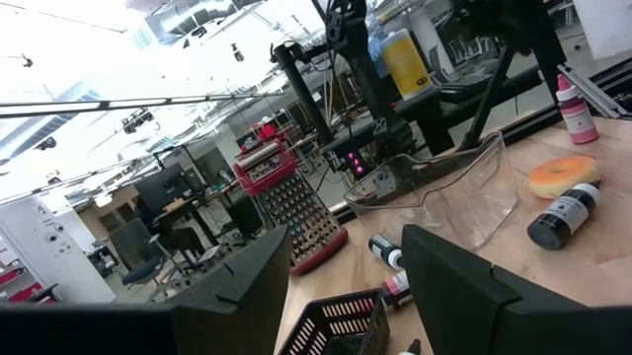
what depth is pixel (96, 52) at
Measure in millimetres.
Around 3694 millimetres.
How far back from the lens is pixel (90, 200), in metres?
Around 4.503 metres.
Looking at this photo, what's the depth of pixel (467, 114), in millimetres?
Around 1082 millimetres.
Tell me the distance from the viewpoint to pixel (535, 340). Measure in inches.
Around 2.0 inches.
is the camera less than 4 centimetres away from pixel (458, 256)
No.
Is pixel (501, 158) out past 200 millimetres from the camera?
Yes.
